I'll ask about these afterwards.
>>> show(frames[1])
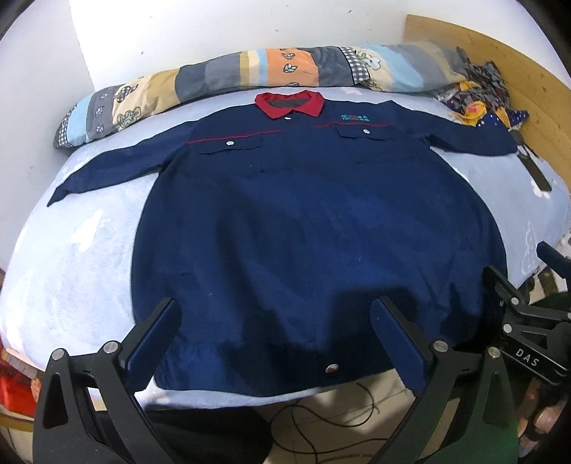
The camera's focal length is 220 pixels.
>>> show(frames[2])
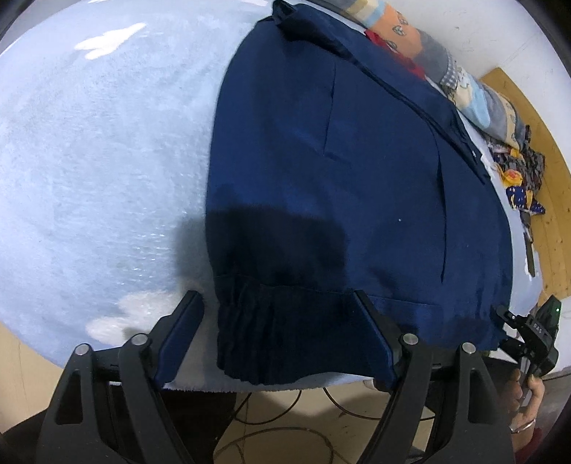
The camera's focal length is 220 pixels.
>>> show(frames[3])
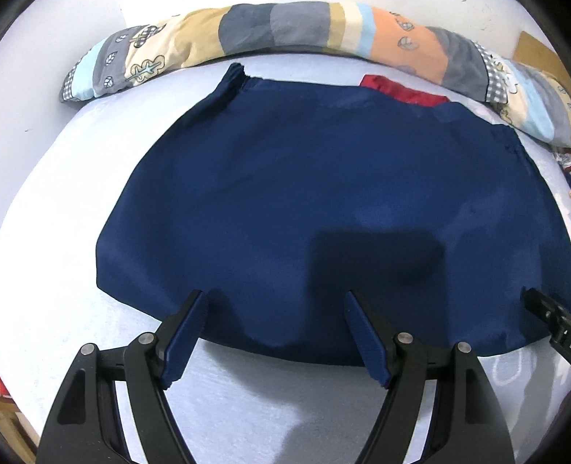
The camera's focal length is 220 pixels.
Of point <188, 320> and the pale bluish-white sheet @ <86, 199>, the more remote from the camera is the pale bluish-white sheet @ <86, 199>.
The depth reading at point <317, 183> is 6.0 in.
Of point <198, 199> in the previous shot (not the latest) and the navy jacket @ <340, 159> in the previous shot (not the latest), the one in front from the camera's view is point <198, 199> in the previous shot (not the latest).
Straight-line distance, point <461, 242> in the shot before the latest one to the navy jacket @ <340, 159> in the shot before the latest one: 6.5 in.
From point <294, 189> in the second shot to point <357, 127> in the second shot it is 3.0 in.
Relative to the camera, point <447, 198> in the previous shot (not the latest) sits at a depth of 7.1 in.
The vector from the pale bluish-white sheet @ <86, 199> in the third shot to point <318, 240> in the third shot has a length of 11.3 in.
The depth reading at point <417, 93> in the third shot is 9.7 in.
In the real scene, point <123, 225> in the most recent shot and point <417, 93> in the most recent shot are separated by 15.5 in, point to point.
